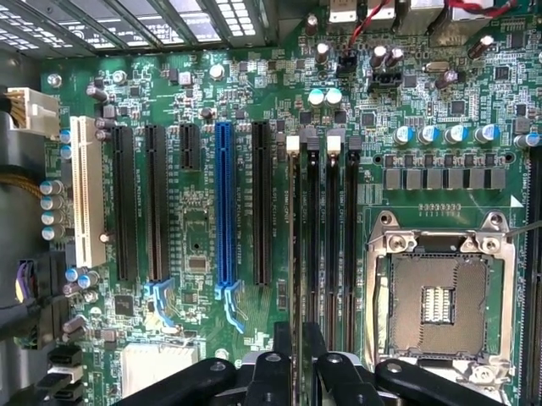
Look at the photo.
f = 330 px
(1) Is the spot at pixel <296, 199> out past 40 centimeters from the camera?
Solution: No.
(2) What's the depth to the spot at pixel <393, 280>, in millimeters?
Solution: 183 millimeters.
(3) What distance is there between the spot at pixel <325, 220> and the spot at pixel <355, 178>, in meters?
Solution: 0.028 meters.
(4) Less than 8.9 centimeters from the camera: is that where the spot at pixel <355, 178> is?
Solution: No.
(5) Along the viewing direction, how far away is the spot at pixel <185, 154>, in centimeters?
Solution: 18.3 centimeters.
